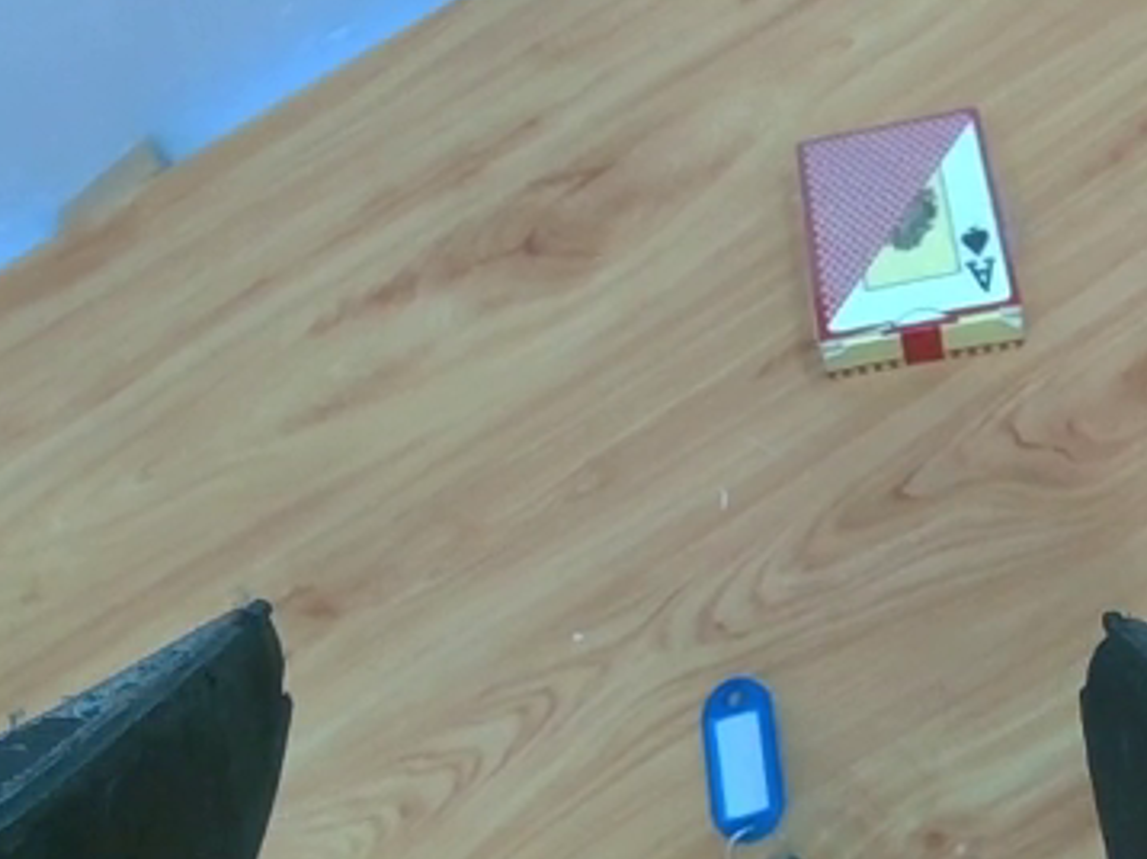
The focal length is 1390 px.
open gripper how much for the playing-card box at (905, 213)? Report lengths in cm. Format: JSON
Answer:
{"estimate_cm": 6.4}
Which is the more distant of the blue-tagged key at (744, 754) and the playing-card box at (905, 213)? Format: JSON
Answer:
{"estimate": "playing-card box"}
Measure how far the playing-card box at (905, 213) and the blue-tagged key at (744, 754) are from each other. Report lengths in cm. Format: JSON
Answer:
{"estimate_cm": 19.1}
